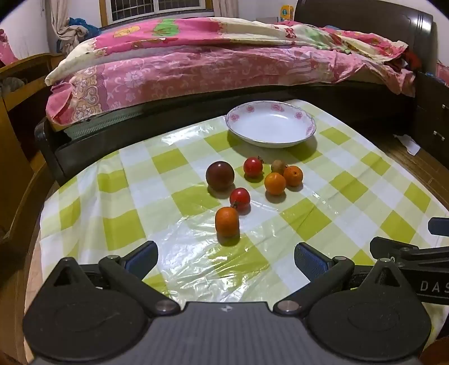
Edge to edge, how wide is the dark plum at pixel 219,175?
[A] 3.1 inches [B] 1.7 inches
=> [B] 1.7 inches
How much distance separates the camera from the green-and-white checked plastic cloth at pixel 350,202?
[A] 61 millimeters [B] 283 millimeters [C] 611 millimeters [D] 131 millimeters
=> [B] 283 millimeters
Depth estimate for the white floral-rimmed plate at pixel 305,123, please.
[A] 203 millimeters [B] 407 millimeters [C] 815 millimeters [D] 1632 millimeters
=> [B] 407 millimeters
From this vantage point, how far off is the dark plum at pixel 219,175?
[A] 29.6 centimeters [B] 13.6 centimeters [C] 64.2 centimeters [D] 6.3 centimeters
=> [A] 29.6 centimeters
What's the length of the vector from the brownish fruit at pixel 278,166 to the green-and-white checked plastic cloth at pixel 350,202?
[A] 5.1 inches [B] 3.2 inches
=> [A] 5.1 inches
